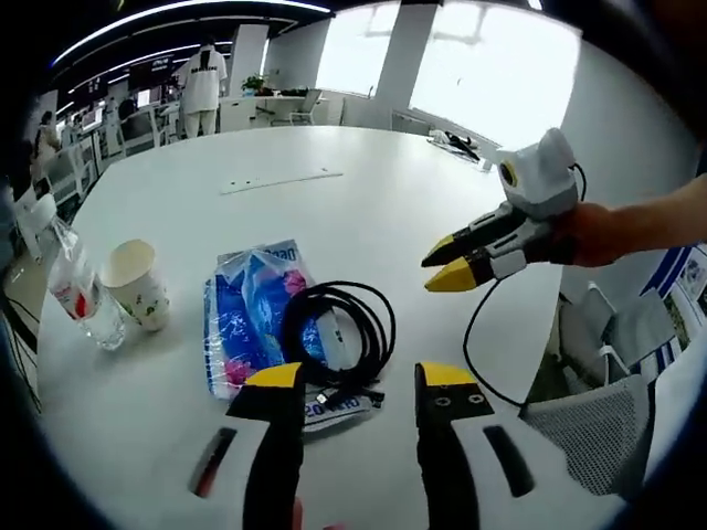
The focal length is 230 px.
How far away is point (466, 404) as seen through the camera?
0.227 feet

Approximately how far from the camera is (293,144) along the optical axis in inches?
26.81

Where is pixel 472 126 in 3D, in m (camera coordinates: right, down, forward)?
(1.203, -1.475, 1.983)

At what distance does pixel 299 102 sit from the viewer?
2747mm

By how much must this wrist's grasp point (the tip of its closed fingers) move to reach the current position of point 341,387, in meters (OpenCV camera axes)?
(-0.012, 0.049, 0.044)

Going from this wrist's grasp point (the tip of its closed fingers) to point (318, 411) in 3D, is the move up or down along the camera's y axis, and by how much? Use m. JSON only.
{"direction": "down", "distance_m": 0.066}

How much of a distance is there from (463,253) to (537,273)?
1.136 feet

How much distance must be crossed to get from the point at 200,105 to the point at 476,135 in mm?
2946

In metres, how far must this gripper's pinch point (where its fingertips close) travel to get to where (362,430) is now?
0.10

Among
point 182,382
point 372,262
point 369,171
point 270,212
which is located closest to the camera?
point 182,382

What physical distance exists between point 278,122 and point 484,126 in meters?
2.75

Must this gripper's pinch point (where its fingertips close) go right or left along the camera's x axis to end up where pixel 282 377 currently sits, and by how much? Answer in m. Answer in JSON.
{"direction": "left", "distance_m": 0.033}

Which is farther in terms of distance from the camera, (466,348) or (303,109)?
(303,109)

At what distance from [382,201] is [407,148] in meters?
0.65

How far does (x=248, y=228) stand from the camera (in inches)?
12.80

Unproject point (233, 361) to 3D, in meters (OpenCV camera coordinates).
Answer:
(-0.105, 0.082, 0.160)

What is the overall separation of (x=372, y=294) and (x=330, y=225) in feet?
0.48

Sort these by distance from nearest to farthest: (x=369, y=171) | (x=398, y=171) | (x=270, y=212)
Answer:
(x=270, y=212) < (x=369, y=171) < (x=398, y=171)

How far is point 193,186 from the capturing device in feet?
1.28

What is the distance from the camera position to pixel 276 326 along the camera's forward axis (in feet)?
0.64

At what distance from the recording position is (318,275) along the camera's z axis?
287 millimetres

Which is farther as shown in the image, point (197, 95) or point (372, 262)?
point (197, 95)

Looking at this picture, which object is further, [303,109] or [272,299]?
[303,109]

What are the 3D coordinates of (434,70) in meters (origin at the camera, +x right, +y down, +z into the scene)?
(0.877, -2.285, 1.939)

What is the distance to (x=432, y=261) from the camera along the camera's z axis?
0.25 meters

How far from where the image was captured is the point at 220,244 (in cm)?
28.6

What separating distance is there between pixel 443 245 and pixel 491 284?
178 mm
